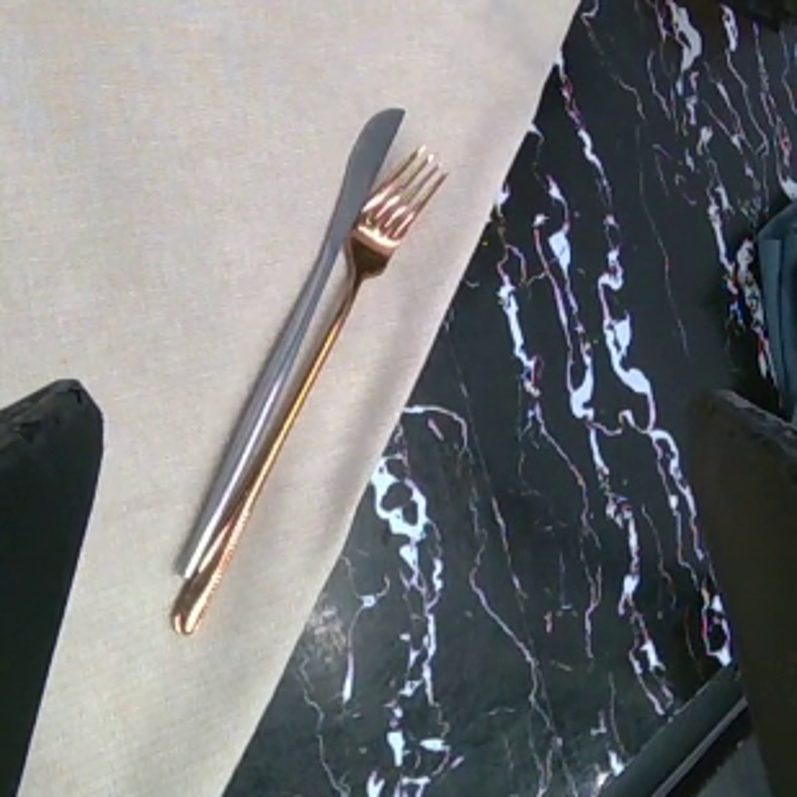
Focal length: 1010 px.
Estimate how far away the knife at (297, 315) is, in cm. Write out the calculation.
Actual size ≈ 20.8 cm
Edge pixels: (185, 575), (388, 109)
Size in pixels = √((388 − 185)² + (575 − 109)²) = 508 px
Distance = focal length × actual size / size in pixels = 1010 × 20.8 / 508 = 41.4 cm
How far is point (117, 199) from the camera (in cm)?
35.3
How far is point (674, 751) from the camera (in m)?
0.524
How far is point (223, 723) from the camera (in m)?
0.355
